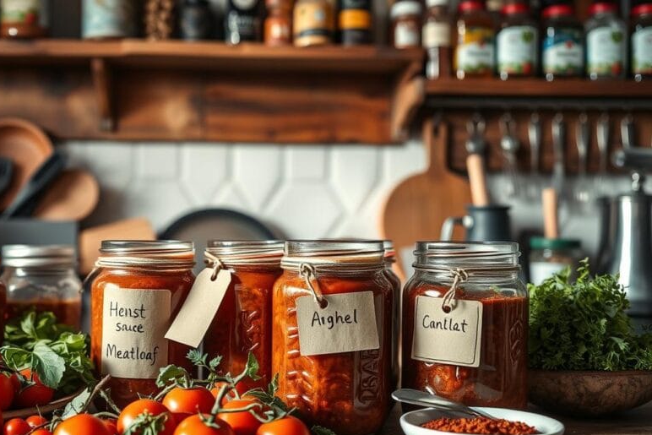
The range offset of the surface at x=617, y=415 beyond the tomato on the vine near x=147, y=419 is 0.203 m.
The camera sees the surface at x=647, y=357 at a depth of 1.112 m.
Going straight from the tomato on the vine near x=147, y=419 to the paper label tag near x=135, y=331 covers 0.148 m.
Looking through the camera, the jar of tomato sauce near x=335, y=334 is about 1.005 m away.
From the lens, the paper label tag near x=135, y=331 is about 1.072 m away.
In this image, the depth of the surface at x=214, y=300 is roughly 1.068 m.
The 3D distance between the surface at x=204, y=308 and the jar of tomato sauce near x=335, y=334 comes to 0.128 m.
